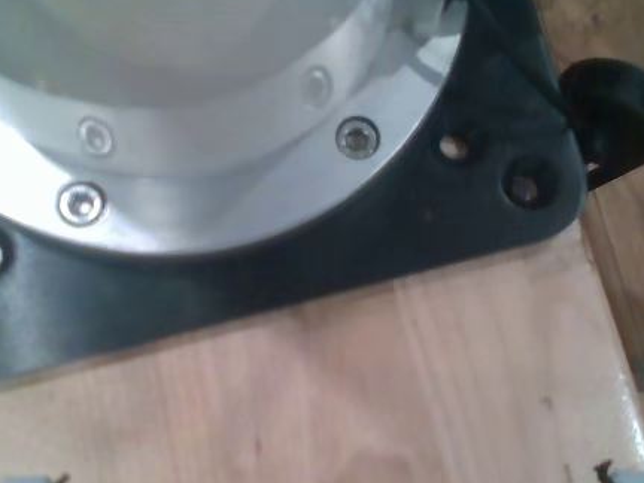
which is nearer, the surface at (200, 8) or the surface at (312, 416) The surface at (200, 8).
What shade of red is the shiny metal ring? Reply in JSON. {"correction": "The shiny metal ring is not red; it is silver."}
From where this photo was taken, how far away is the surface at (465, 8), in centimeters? 15.7 cm.
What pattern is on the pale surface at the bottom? It has a streaky wood grain with a few small dark marks.
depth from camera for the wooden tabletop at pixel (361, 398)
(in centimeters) 18.3 cm.
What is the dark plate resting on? The dark plate is resting on a light wooden board.
